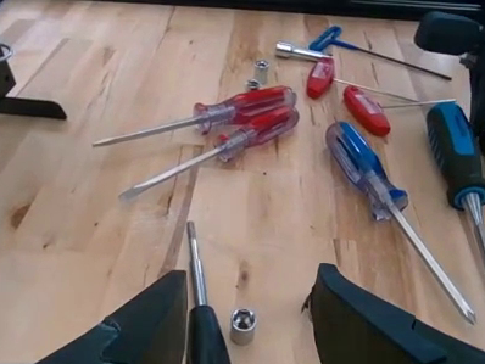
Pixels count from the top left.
The side offset from the fingertips to the dark-handled screwdriver at <210, 353> works out to 0.5 inches to the left.
Along the gripper's pointing direction, the dark-handled screwdriver at <210, 353> lies ahead of the fingertips by 3.6 inches.
